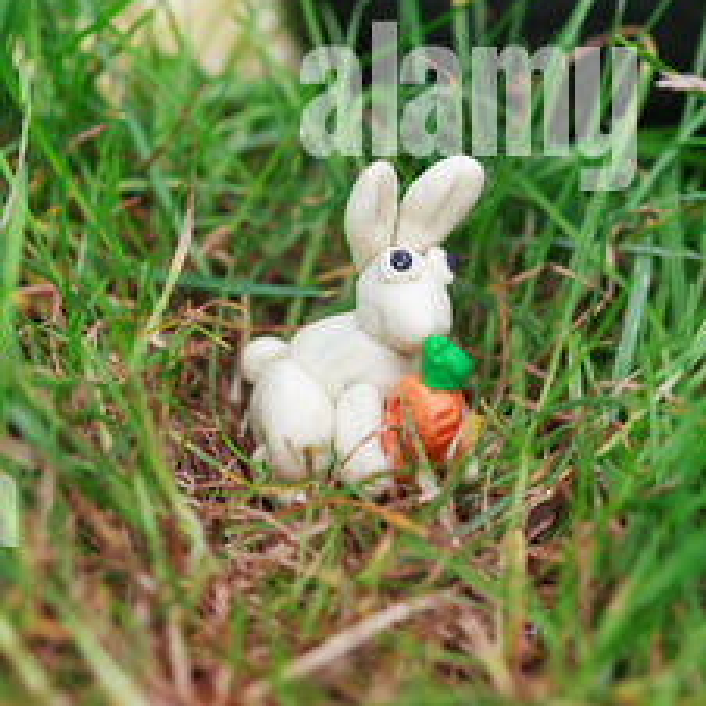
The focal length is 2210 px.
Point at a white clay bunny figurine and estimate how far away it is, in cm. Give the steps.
Location: (363, 338)
Edge pixels: (282, 479), (454, 157)
Size in the image = sqrt((454 - 282)^2 + (479 - 157)^2) = 365 px
Physical size ≈ 5.0 cm
Depth = focal length * physical size / size in the image = 2210 * 5.0 / 365 = 30.3 cm
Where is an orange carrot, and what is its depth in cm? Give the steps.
Location: (426, 404)
Edge pixels: (401, 467), (451, 342)
Size in the image = sqrt((451 - 401)^2 + (467 - 342)^2) = 135 px
Physical size ≈ 1.8 cm
Depth = focal length * physical size / size in the image = 2210 * 1.8 / 135 = 29.5 cm
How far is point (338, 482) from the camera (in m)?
0.30
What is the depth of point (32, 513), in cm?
27.4
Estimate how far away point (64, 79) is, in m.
0.34
